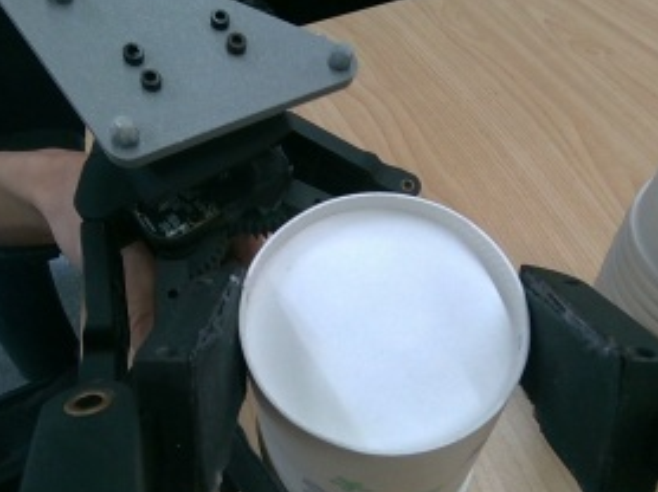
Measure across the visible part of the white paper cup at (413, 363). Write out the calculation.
Physical size ≈ 4.6 cm
Edges: (257, 395), (526, 341)
Apparent size = √((526 − 257)² + (395 − 341)²) = 274 px
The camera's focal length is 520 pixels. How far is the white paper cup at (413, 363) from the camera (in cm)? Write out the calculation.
Depth = focal length × physical size ÷ apparent size = 520 × 4.6 ÷ 274 = 8.7 cm
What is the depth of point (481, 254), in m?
0.097
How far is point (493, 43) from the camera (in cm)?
42.2
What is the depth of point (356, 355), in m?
0.088
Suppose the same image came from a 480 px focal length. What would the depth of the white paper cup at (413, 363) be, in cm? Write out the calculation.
Depth = focal length × physical size ÷ apparent size = 480 × 4.6 ÷ 274 = 8.1 cm
